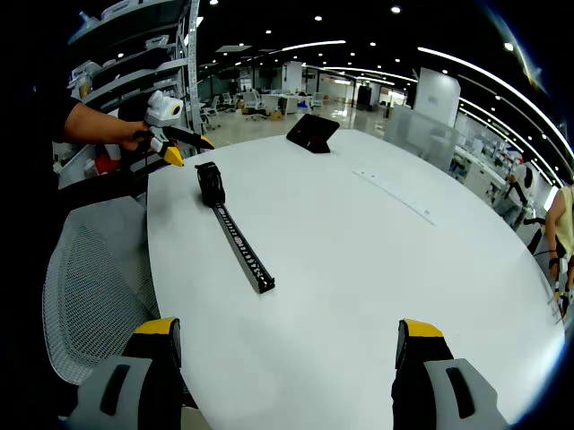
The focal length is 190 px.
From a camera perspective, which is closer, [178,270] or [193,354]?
[193,354]

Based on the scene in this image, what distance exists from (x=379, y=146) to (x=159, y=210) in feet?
2.993

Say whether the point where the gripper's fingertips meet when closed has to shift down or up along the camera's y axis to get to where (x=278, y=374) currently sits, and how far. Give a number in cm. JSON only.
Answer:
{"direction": "down", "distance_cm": 10.9}

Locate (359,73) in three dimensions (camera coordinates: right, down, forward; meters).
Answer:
(2.312, -5.083, 4.411)

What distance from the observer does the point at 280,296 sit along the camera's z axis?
0.250 m

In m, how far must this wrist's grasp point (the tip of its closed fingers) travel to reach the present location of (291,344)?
0.111

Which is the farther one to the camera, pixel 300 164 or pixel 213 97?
pixel 213 97

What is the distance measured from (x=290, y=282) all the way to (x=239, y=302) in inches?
3.09

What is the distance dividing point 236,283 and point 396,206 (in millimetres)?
401

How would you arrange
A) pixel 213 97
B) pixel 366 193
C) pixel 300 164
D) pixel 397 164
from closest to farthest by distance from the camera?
pixel 366 193
pixel 300 164
pixel 397 164
pixel 213 97

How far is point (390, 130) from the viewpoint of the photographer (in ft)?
3.291

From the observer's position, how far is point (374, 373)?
16.8 cm

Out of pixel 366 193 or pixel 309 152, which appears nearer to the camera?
pixel 366 193

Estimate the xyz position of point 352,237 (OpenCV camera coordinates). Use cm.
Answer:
(11.5, 1.9, 33.4)

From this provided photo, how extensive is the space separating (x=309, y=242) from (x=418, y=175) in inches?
22.30

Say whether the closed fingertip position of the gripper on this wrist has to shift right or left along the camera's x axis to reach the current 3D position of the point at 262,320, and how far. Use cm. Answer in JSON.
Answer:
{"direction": "left", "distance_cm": 3.9}

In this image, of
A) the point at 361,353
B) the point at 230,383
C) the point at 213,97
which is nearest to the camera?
the point at 230,383

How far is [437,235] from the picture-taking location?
348 mm

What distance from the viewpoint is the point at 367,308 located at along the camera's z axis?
0.236 meters

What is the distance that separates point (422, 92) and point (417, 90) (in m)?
0.191

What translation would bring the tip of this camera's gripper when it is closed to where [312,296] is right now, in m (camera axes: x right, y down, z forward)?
(0.029, 0.035, 0.125)

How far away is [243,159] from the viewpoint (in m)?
0.567

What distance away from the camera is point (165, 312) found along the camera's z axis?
213 mm

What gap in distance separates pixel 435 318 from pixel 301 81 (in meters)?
6.688

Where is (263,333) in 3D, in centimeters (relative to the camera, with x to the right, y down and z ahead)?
(-3.2, 13.3, 21.0)

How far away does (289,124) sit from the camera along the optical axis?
137.25 inches

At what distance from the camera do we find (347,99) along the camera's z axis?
500.3 centimetres
